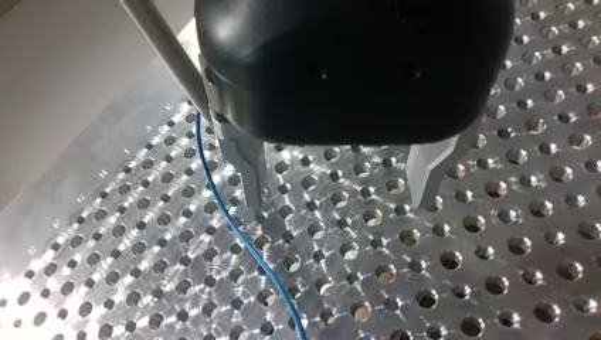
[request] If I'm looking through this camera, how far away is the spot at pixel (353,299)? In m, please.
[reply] approximately 0.189 m
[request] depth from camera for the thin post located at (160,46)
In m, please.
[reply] approximately 0.188 m
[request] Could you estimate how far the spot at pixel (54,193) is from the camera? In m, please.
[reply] approximately 0.275 m
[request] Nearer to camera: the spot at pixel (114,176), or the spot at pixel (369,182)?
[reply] the spot at pixel (369,182)
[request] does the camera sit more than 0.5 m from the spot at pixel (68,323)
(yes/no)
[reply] no
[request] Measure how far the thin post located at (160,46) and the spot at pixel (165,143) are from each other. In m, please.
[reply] approximately 0.093 m
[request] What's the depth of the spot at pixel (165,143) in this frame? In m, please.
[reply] approximately 0.271 m
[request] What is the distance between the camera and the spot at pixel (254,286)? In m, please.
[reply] approximately 0.205 m
